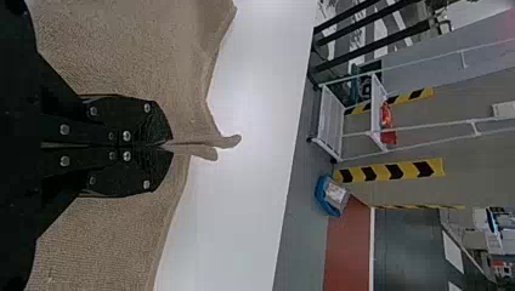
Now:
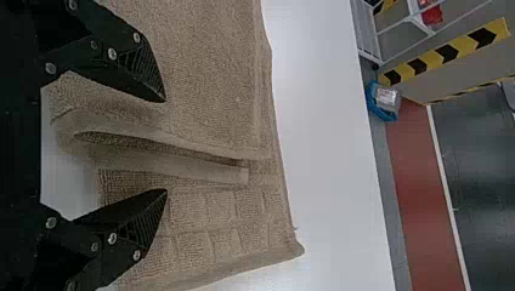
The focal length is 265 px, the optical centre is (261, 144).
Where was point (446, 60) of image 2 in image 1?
[392, 177]
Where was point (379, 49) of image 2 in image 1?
[340, 148]
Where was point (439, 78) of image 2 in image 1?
[384, 189]
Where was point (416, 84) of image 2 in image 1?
[364, 188]
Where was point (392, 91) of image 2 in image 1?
[342, 189]
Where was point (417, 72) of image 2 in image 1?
[367, 178]
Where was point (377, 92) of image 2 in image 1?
[328, 186]
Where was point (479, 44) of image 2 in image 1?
[420, 173]
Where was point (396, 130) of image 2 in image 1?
[338, 225]
